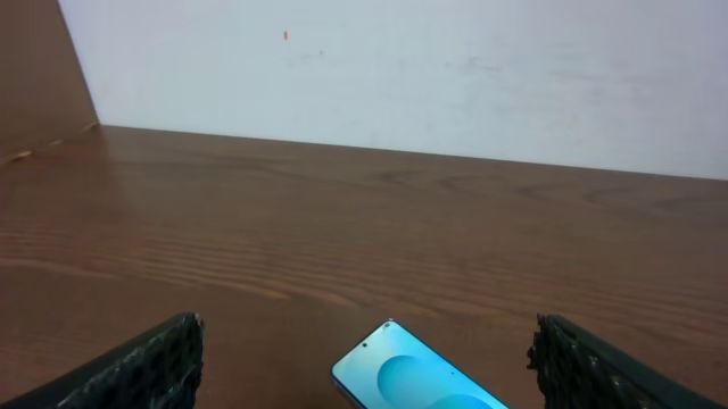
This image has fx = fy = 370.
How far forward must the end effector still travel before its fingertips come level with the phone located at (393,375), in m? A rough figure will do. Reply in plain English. The axial distance from the jaws to the phone located at (393,375) is 0.11 metres.
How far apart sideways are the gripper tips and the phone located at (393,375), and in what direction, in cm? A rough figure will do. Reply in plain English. The horizontal offset in the image from the tool tip to the phone located at (393,375) is 2 centimetres to the right.
